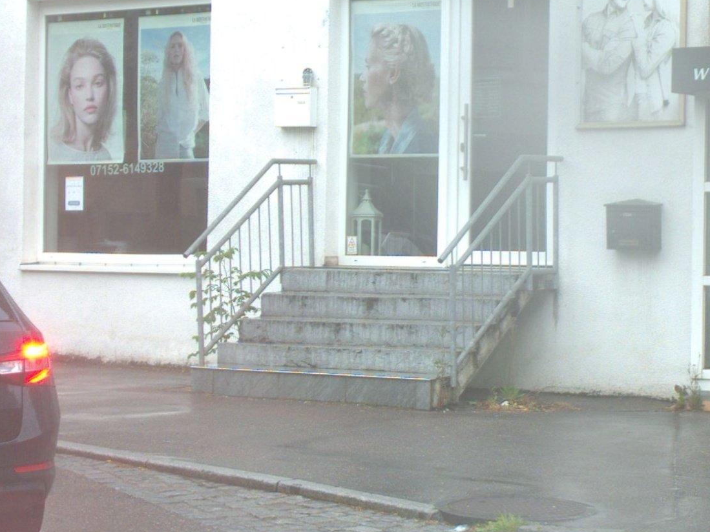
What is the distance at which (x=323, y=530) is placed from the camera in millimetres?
10512

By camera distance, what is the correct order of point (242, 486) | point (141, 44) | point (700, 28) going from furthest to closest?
point (141, 44), point (700, 28), point (242, 486)

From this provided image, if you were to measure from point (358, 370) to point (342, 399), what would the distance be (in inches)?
14.8

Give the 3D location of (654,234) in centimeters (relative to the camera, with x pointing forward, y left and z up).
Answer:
(1629, -220, 23)

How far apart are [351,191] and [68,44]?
3565 mm

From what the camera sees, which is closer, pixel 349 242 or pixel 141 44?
pixel 349 242

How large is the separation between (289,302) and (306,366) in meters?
0.89

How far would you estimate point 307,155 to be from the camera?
18.3 m

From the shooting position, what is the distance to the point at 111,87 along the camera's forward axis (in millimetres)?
19861

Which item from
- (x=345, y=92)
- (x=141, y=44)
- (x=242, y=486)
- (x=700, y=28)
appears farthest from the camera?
(x=141, y=44)

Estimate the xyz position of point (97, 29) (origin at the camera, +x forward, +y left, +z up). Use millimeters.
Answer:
(19979, 2330, 2123)

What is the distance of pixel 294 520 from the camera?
10844mm

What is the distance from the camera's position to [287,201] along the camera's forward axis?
59.9 feet

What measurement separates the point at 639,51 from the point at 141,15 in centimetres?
521

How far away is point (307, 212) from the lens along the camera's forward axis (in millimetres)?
18263

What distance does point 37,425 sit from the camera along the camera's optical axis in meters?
8.63

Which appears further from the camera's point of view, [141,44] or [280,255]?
[141,44]

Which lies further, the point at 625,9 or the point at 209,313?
the point at 209,313

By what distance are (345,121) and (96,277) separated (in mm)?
2940

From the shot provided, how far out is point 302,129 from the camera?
18.3 metres

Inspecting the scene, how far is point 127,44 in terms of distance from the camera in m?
19.7

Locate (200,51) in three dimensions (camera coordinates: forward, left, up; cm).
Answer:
(1930, 135, 186)

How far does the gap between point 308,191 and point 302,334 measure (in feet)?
5.88
